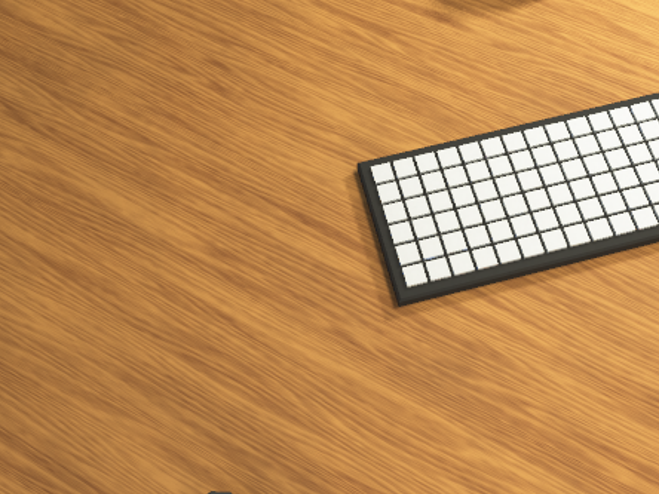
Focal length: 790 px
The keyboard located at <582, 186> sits 25.0 inches from the camera.
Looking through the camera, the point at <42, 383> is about 23.8 inches away.
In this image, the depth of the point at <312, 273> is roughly 24.9 inches.
